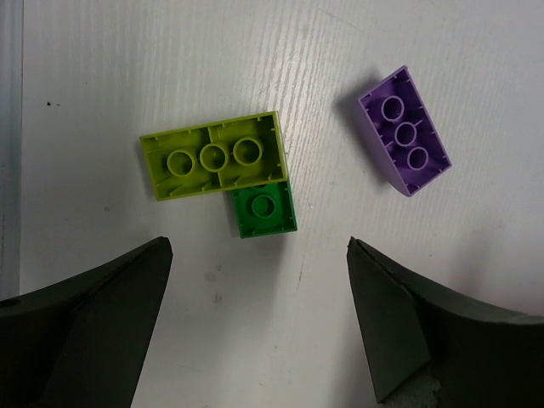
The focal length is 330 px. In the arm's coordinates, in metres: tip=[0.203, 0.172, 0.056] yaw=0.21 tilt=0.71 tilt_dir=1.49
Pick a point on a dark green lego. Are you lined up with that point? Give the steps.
Dark green lego: pixel (264, 210)
Where the gripper would land if it went straight down: (245, 226)
Gap right in the picture ≈ 0.010 m
Gap up in the picture ≈ 0.009 m
Picture right, in the arm's axes = (cos(yaw), sin(yaw)) = (cos(0.21), sin(0.21)) = (0.978, 0.208)
Picture up, in the arm's axes = (-sin(yaw), cos(yaw)) = (-0.208, 0.978)
Move = gap right × picture right + gap up × picture up = 0.010 × (0.978, 0.208) + 0.009 × (-0.208, 0.978) = (0.008, 0.011) m
Goal = tip + move = (0.203, 0.172) + (0.008, 0.011) = (0.211, 0.183) m
Distance to move = √(0.008² + 0.011²) = 0.014 m
Lined up (within 0.02 m)? 0.014 < 0.02, so yes
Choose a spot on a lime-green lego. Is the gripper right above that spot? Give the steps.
Lime-green lego: pixel (212, 155)
Where the gripper would land if it went straight down: (245, 226)
Gap right in the picture ≈ -0.016 m
Gap up in the picture ≈ 0.038 m
Picture right, in the arm's axes = (cos(yaw), sin(yaw)) = (cos(0.21), sin(0.21)) = (0.978, 0.208)
Picture up, in the arm's axes = (-sin(yaw), cos(yaw)) = (-0.208, 0.978)
Move = gap right × picture right + gap up × picture up = -0.016 × (0.978, 0.208) + 0.038 × (-0.208, 0.978) = (-0.024, 0.034) m
Goal = tip + move = (0.203, 0.172) + (-0.024, 0.034) = (0.179, 0.206) m
Distance to move = √((-0.024)² + 0.034²) = 0.042 m
Lined up (within 0.02 m)? 0.042 ≥ 0.02, so no
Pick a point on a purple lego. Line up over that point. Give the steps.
Purple lego: pixel (403, 130)
Where the gripper would land if it went straight down: (245, 226)
Gap right in the picture ≈ 0.088 m
Gap up in the picture ≈ 0.052 m
Picture right, in the arm's axes = (cos(yaw), sin(yaw)) = (cos(0.21), sin(0.21)) = (0.978, 0.208)
Picture up, in the arm's axes = (-sin(yaw), cos(yaw)) = (-0.208, 0.978)
Move = gap right × picture right + gap up × picture up = 0.088 × (0.978, 0.208) + 0.052 × (-0.208, 0.978) = (0.075, 0.069) m
Goal = tip + move = (0.203, 0.172) + (0.075, 0.069) = (0.278, 0.241) m
Distance to move = √(0.075² + 0.069²) = 0.102 m
Lined up to begin with (within 0.02 m)? 0.102 ≥ 0.02, so no
